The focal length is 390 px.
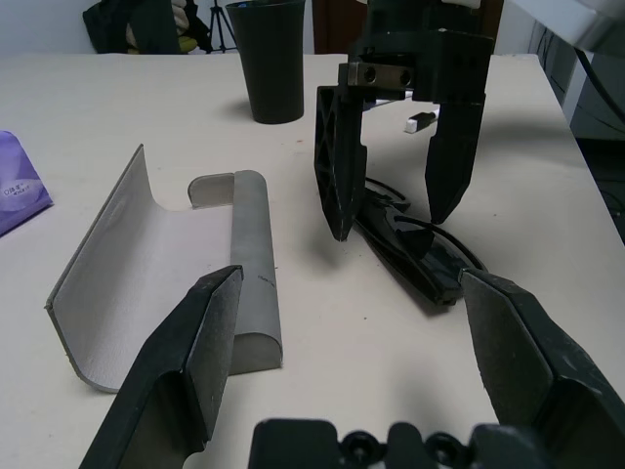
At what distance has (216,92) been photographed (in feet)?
1.809

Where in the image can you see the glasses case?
[166,264]

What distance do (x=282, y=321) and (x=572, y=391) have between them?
13.5 cm

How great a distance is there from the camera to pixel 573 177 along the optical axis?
11.08 inches

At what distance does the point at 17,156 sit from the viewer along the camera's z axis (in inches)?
10.81

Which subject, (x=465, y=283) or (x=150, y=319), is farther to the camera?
(x=150, y=319)

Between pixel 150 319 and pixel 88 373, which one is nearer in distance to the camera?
pixel 88 373

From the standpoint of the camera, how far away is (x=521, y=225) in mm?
239

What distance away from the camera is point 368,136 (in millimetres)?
378

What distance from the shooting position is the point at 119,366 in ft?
0.563

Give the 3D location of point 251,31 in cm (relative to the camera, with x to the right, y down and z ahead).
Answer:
(-5.9, -19.8, 36.4)

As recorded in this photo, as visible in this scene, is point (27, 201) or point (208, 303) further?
point (27, 201)

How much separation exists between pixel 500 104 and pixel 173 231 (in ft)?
1.237

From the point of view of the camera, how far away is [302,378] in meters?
0.163

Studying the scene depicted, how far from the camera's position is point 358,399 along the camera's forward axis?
0.153 meters

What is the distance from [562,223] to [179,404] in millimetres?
247

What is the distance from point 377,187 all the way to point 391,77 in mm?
135

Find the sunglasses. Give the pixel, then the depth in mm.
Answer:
[416, 256], 197 mm

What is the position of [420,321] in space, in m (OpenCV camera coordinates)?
(0.051, 0.039, 0.183)
